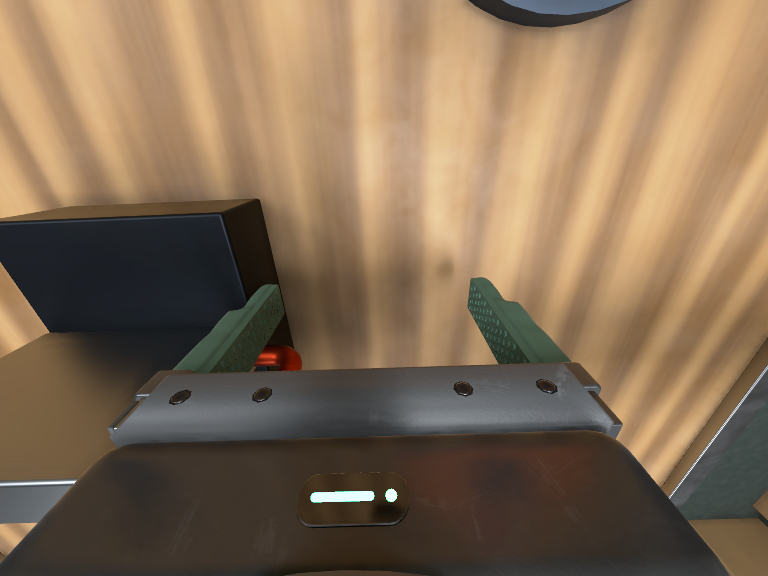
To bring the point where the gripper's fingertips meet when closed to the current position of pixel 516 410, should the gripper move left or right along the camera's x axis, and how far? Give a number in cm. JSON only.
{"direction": "right", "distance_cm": 3.5}

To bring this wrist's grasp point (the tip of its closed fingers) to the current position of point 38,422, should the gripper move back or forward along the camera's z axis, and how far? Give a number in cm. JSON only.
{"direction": "back", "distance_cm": 5.4}

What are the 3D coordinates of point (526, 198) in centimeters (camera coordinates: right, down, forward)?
(9.6, -6.0, 18.5)

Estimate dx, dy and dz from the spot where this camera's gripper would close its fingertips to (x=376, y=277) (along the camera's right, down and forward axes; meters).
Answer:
(0.000, -0.013, 0.047)

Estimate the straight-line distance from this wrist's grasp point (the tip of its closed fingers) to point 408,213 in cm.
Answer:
6.5

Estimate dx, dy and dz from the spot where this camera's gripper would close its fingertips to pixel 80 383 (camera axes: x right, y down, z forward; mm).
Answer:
(-137, 40, -35)

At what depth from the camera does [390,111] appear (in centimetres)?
16.3

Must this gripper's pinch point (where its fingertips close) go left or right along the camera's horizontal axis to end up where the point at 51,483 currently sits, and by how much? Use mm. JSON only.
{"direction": "left", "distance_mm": 103}

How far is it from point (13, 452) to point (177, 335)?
0.232ft

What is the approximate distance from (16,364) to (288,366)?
0.465 ft

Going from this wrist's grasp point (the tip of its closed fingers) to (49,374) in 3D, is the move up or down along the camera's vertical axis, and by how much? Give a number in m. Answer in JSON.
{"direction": "down", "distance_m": 0.038}

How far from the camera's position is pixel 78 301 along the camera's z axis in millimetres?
161

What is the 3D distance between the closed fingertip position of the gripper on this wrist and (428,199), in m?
0.076

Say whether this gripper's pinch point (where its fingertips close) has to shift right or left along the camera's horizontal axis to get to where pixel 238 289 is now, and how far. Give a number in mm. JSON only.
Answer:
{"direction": "left", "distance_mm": 79}

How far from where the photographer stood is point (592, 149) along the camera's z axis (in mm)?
172

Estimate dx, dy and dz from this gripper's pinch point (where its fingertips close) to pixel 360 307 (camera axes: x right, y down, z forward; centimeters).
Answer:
(-1.4, 1.1, 5.8)

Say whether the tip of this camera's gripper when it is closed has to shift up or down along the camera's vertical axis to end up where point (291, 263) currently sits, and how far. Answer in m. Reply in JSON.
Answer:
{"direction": "up", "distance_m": 0.023}

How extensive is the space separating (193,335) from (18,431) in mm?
68

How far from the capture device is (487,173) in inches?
7.01

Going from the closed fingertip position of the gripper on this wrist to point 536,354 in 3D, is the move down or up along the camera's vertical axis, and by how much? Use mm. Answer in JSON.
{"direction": "down", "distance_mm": 19}
